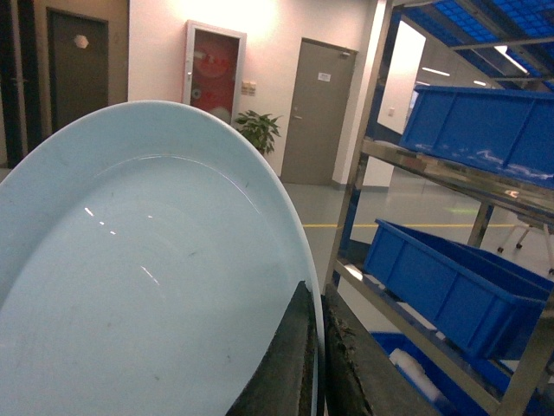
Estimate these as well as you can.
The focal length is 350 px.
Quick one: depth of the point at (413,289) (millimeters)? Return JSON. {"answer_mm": 983}
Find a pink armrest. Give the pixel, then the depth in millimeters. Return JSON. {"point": null, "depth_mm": null}
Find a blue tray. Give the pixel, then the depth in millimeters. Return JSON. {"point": [459, 282], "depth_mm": 859}
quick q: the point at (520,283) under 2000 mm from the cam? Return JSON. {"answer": true}
